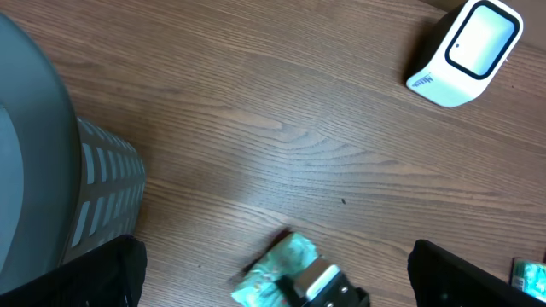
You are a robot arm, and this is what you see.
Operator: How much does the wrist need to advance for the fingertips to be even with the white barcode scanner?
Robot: Roughly 32 centimeters.
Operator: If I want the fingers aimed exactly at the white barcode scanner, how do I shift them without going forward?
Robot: Jog 26 centimeters to the right and 5 centimeters up.
